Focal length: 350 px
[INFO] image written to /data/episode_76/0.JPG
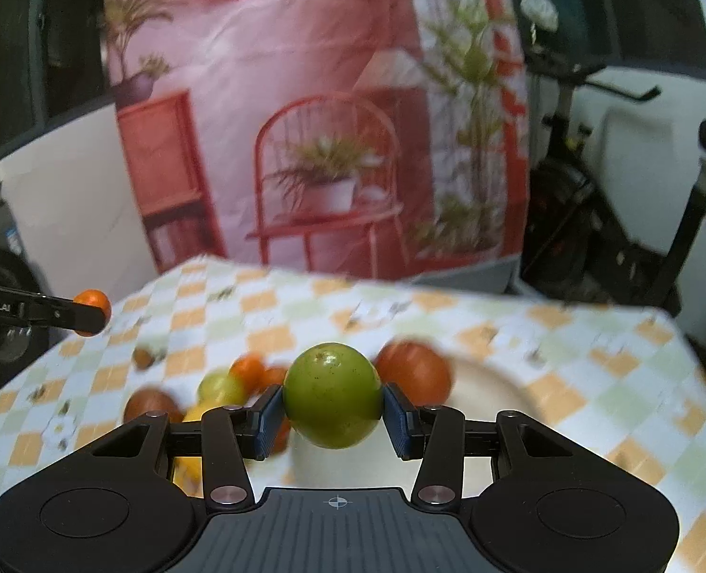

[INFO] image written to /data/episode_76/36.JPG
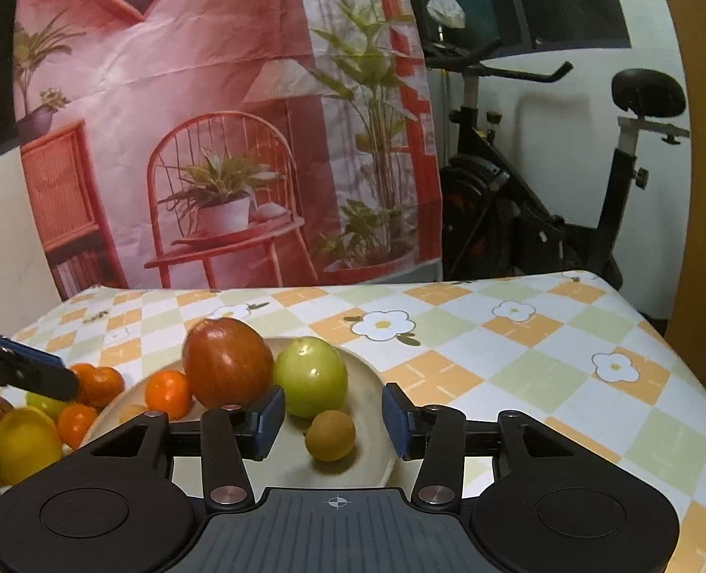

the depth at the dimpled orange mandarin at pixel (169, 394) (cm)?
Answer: About 20.2 cm from the camera.
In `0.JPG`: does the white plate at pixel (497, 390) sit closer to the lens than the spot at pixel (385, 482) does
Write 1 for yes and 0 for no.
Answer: 0
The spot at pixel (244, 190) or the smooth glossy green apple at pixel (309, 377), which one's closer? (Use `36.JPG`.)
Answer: The smooth glossy green apple at pixel (309, 377), I think.
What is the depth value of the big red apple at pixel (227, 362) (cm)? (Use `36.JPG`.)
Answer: Estimated at 19.7 cm.
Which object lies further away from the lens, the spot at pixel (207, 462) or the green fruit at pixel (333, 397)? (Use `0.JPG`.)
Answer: Farther: the green fruit at pixel (333, 397)
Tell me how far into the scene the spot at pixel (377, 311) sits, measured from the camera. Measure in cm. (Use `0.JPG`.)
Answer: The camera is 45.4 cm from the spot at pixel (377, 311).
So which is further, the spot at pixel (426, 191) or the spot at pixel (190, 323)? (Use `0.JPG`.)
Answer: That would be the spot at pixel (426, 191).
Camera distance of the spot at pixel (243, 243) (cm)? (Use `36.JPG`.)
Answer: Somewhere near 93.8 cm.
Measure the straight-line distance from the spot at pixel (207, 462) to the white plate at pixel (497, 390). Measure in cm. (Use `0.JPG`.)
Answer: Around 26.8 cm.
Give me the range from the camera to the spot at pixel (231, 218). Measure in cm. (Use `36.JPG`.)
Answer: Roughly 90.4 cm from the viewpoint.
